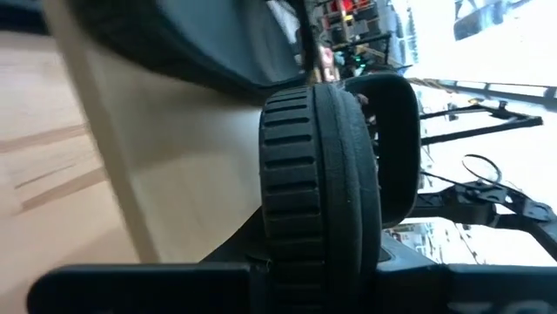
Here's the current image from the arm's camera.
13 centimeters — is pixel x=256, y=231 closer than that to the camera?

Yes

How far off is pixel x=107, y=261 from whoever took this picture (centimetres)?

24.7 centimeters

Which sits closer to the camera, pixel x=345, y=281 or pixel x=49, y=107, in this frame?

Pixel x=345, y=281

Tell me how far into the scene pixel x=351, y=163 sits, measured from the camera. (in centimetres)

6.4 centimeters

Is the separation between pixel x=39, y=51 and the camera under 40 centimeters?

Yes

